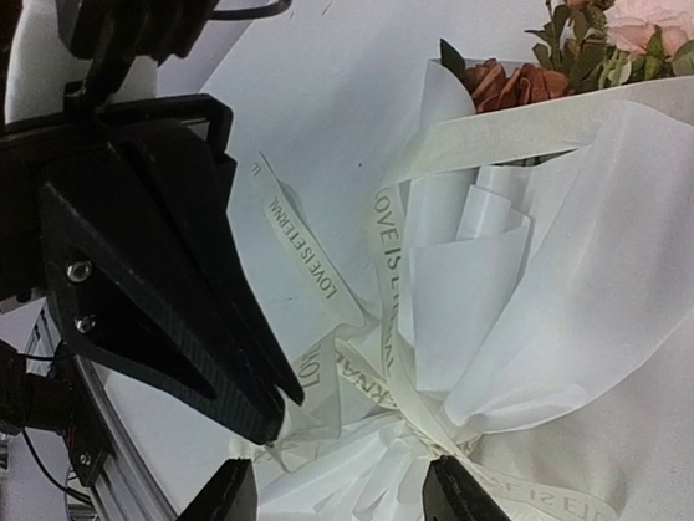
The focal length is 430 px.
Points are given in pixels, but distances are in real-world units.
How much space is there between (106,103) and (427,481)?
0.138m

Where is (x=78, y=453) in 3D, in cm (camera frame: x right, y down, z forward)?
(-28.6, 20.7, 36.5)

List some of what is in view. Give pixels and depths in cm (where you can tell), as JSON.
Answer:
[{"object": "ribbon", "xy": [391, 250]}, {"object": "paper", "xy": [597, 289], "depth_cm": 12.8}]

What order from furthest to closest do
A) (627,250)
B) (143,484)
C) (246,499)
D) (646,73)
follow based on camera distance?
1. (143,484)
2. (646,73)
3. (627,250)
4. (246,499)

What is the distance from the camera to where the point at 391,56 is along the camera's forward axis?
36.4 centimetres

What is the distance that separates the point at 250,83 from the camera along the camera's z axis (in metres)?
0.474

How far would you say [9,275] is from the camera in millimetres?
99

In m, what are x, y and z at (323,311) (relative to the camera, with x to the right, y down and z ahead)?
(-0.016, 0.036, 0.300)

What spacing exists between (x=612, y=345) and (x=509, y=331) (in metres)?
0.040

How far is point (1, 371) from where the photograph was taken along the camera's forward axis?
322 mm

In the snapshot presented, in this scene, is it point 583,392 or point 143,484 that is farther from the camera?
point 143,484

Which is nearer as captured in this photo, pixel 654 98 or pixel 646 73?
pixel 654 98

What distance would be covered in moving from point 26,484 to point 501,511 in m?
0.685

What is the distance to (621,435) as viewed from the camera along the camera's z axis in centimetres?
17.6

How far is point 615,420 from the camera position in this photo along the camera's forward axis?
7.12 inches

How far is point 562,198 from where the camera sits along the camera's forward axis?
0.167 metres

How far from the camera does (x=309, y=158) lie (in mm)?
368

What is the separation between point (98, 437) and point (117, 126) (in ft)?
1.266
